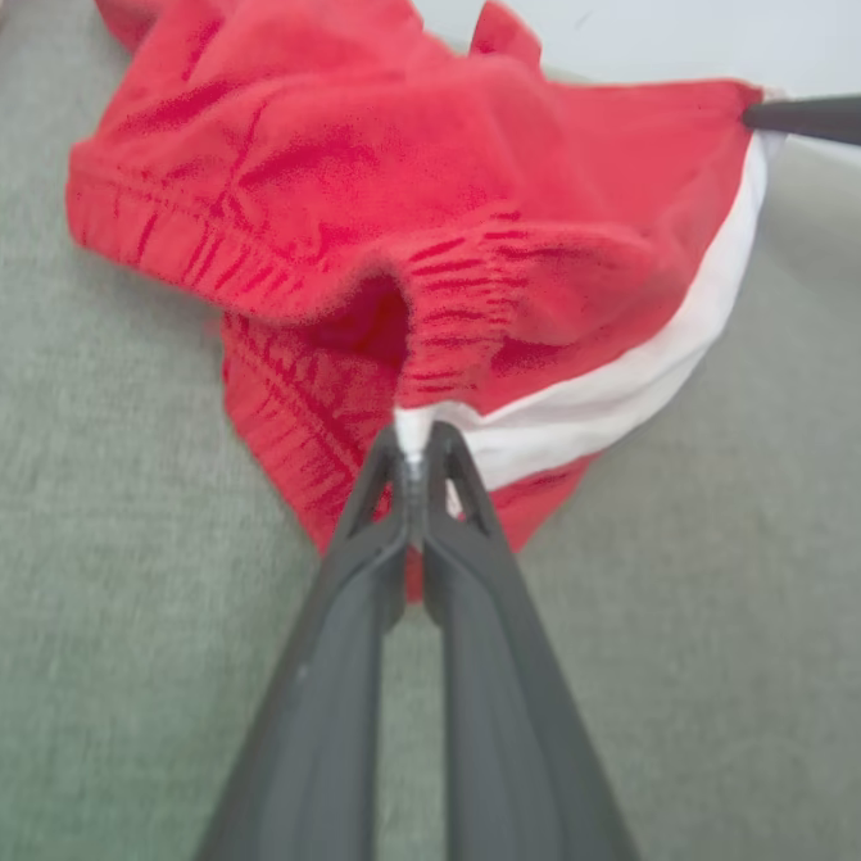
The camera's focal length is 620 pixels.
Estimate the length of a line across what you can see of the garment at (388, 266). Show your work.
True size ≈ 18.8 cm
Edge pixels: (68, 209), (721, 326)
Size in pixels = √((721 − 68)² + (326 − 209)²) = 663 px
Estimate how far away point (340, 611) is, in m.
0.07
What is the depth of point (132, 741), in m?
0.11
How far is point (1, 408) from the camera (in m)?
0.13
